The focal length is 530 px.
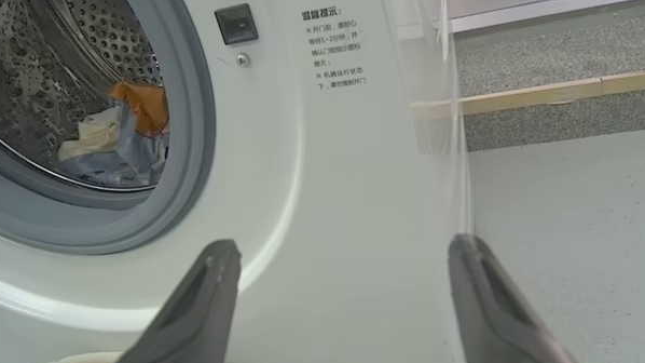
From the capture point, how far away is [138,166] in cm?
56.6

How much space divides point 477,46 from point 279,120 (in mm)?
911

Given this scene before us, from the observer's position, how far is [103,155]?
582mm

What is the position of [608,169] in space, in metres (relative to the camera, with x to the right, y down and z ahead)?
(0.491, -0.021, 0.887)

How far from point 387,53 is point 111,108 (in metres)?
0.406

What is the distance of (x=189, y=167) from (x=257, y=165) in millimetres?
54

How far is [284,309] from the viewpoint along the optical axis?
1.443 feet

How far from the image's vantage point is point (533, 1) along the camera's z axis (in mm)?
1158

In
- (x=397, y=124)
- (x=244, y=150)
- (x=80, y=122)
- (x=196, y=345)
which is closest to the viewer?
(x=196, y=345)

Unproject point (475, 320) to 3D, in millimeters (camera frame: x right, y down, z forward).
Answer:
(24, 22, 82)

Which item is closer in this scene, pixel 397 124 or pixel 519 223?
pixel 397 124

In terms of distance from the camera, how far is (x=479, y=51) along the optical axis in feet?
3.707

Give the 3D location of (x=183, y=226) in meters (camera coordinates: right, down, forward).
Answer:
(-0.115, 0.038, 0.445)

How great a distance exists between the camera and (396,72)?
0.305 m

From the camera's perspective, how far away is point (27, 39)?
705mm

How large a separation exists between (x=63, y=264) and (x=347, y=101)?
0.348 m

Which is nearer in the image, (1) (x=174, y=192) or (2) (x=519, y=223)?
(1) (x=174, y=192)

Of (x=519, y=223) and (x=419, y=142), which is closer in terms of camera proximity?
(x=419, y=142)

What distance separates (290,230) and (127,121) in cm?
28.7

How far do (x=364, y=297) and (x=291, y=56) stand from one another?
196 mm

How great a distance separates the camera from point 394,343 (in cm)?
43.4

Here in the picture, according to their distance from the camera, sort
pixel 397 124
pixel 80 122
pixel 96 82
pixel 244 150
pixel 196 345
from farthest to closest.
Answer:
pixel 96 82 > pixel 80 122 > pixel 244 150 > pixel 397 124 > pixel 196 345

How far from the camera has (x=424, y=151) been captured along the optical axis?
1.155ft
